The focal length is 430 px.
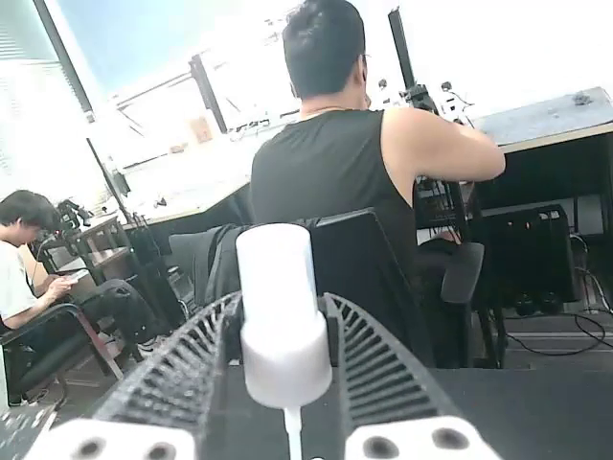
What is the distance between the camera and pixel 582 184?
5.030 ft

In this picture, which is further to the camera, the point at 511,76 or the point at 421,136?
the point at 511,76

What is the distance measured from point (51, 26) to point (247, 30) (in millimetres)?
1630

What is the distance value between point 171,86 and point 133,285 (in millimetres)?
1318

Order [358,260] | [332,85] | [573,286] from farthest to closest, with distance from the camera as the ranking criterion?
1. [573,286]
2. [332,85]
3. [358,260]

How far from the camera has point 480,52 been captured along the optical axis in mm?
1725

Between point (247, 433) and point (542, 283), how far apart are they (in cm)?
131.5

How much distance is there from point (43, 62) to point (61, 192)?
92.1cm

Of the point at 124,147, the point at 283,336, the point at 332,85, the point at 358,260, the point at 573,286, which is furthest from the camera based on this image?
the point at 124,147

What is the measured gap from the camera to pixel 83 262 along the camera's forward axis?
211.8 cm

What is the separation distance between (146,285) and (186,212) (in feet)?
1.458

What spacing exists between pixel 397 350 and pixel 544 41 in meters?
1.874

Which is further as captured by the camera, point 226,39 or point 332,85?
point 226,39

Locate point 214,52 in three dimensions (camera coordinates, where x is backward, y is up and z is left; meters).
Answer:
(-2.512, 0.999, 0.500)

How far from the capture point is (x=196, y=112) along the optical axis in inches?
108.45

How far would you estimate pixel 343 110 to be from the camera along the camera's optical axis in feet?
2.800

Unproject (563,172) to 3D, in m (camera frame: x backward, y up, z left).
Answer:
(-1.539, 0.187, -0.924)

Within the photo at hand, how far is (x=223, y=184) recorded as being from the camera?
2.406 metres

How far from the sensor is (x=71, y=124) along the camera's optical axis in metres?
3.163

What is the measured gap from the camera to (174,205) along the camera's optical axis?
234.1 cm

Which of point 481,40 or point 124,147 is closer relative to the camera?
point 481,40

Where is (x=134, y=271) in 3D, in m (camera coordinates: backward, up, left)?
(-2.189, -0.229, 0.834)

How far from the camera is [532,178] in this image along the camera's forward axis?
158.4cm
